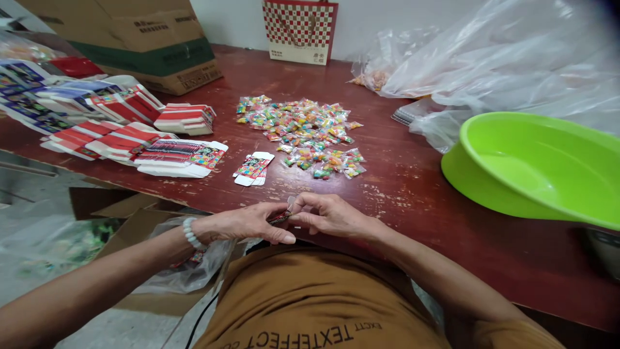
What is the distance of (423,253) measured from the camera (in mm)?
201

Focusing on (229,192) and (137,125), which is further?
(137,125)

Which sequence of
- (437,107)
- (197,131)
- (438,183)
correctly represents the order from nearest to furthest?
(438,183), (197,131), (437,107)

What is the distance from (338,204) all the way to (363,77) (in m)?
0.82

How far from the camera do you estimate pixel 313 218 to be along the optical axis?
0.23m

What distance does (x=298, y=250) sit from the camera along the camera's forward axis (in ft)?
0.98

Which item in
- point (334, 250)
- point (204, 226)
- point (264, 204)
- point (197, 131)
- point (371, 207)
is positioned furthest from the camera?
point (197, 131)

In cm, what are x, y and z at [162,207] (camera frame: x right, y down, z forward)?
(-85.9, 27.5, 89.9)

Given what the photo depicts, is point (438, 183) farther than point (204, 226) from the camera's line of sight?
Yes

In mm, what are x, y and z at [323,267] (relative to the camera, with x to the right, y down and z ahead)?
(23, 198, 241)

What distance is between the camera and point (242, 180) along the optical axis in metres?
0.38

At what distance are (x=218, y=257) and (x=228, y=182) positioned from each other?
1.756 ft

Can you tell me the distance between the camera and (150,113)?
0.44 meters

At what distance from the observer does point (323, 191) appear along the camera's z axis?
0.37 meters

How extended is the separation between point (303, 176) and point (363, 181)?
0.16m

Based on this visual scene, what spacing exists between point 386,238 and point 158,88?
940 mm

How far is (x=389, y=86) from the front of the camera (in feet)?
1.71

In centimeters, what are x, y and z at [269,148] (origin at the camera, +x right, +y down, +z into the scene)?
(-11.4, -9.5, 45.0)

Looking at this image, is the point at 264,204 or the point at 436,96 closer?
the point at 264,204

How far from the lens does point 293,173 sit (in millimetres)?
400

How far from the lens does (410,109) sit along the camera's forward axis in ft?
1.76

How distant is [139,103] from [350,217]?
65.4 cm

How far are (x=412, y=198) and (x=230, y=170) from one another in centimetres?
46.7
